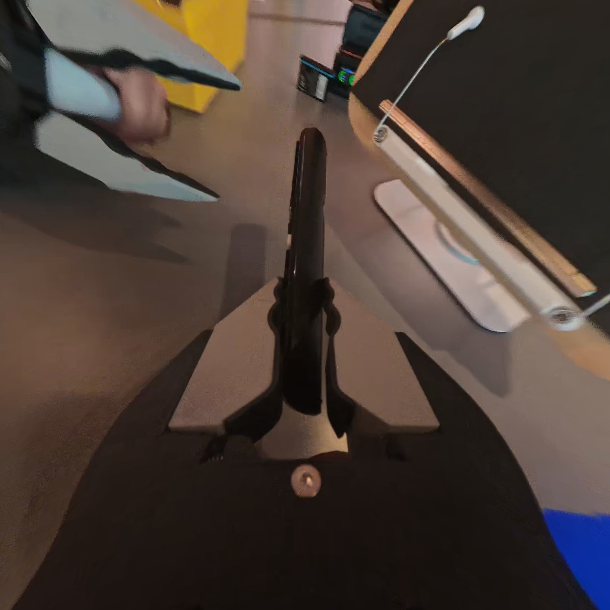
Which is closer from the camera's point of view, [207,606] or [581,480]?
[207,606]

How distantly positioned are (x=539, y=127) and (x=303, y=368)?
22.3cm

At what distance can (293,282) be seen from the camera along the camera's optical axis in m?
0.126

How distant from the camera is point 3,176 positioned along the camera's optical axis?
0.228 meters

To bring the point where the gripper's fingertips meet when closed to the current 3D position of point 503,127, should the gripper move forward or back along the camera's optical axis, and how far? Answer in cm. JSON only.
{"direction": "forward", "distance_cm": 2.9}

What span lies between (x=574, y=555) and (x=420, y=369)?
5.49 inches

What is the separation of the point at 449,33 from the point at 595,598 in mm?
321

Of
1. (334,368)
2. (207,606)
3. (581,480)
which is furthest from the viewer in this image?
(581,480)

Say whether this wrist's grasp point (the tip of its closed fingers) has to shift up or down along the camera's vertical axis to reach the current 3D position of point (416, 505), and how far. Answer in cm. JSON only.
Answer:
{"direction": "down", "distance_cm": 5.1}

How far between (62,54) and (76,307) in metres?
0.152

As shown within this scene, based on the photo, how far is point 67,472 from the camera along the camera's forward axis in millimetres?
150

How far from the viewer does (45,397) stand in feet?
0.538

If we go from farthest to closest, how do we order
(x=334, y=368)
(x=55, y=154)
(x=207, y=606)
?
1. (x=55, y=154)
2. (x=334, y=368)
3. (x=207, y=606)

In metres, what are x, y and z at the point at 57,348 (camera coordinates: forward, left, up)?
(0.178, 0.172, -0.030)

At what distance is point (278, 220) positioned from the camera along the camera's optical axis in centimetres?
27.4

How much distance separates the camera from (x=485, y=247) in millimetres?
184

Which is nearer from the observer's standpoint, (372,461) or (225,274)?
(372,461)

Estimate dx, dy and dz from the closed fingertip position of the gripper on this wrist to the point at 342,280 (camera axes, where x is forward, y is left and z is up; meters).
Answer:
(0.103, -0.038, 0.011)

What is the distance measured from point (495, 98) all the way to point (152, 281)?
0.294m

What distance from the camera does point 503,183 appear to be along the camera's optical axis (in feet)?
0.609

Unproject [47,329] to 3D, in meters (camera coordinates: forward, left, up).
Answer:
(0.182, 0.183, -0.017)

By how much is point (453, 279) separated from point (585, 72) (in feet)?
0.561

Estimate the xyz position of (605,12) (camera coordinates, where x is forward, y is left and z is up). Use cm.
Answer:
(14.9, -17.5, 17.1)

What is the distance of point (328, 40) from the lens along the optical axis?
514 mm

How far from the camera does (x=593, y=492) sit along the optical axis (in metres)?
0.214

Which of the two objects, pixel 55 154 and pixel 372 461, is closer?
pixel 372 461

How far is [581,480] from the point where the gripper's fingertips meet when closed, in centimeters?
29.3
